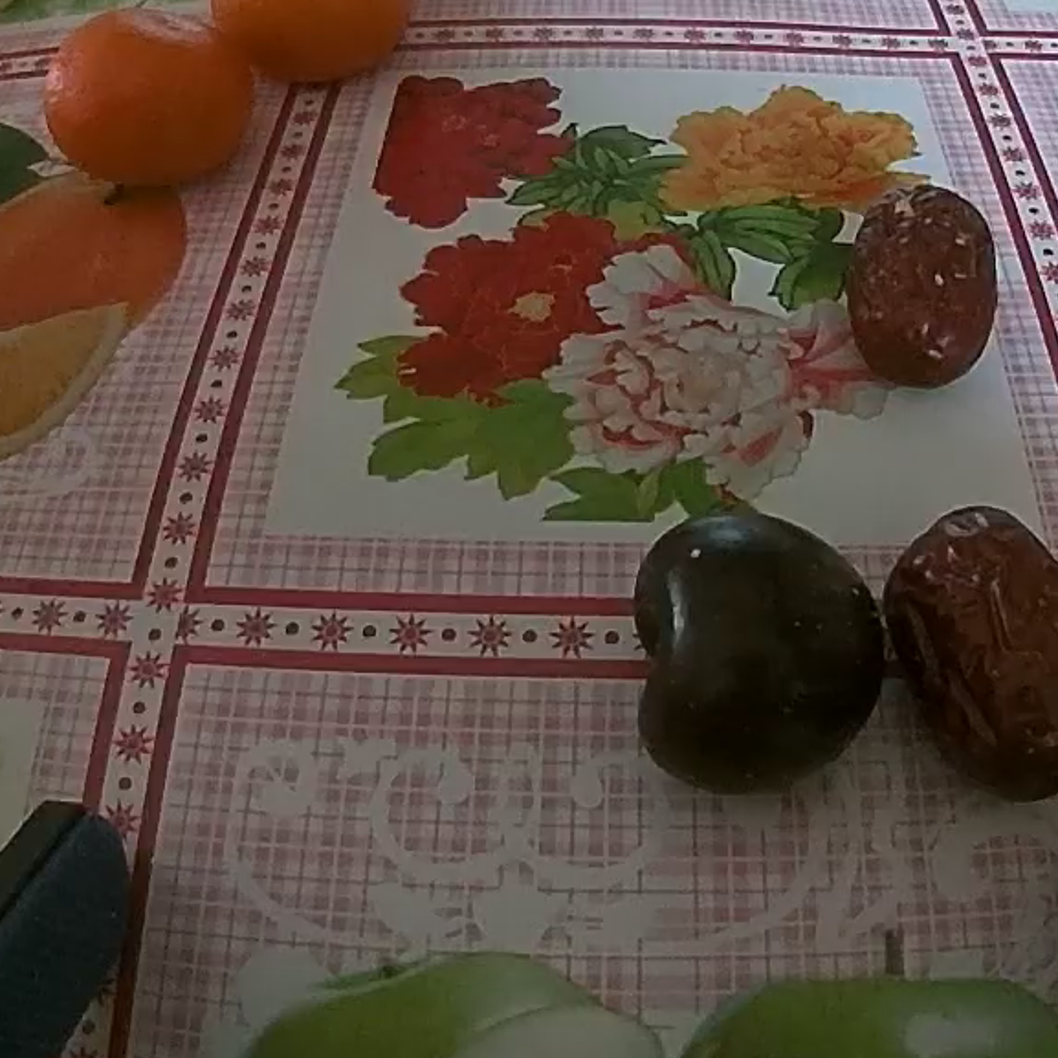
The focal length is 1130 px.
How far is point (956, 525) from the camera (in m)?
0.118
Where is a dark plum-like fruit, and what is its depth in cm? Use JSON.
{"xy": [761, 635], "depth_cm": 10.6}
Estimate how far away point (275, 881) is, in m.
0.111
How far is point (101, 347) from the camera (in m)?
0.154
